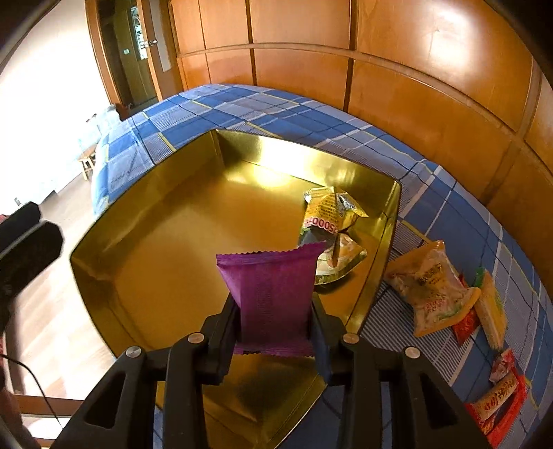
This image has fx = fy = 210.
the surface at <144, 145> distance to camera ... 38.5cm.
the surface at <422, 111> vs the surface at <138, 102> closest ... The surface at <422, 111>.
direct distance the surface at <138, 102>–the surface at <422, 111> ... 439.5cm.
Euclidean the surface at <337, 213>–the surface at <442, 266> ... 11.6cm.
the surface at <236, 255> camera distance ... 10.1cm.
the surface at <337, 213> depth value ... 19.4cm.
